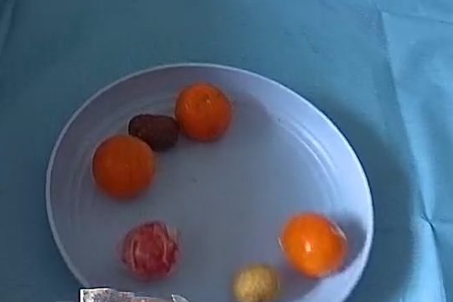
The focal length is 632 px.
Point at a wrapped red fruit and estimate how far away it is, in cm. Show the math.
Pixel: (149, 251)
Endpoints: (123, 265), (177, 237)
Span in the image = √((177 - 123)² + (265 - 237)²) = 61 px
Physical span ≈ 3.4 cm
Distance from the camera = focal length · physical span / span in the image = 632 · 3.4 / 61 = 35.2 cm
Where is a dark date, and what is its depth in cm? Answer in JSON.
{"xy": [153, 130], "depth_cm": 40.4}
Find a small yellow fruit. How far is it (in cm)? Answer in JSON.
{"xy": [253, 282], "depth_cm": 34.3}
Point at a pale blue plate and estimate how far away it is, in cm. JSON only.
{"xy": [241, 185], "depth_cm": 40.1}
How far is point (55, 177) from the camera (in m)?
0.368
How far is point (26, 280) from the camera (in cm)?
34.9
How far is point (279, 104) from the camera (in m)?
0.425
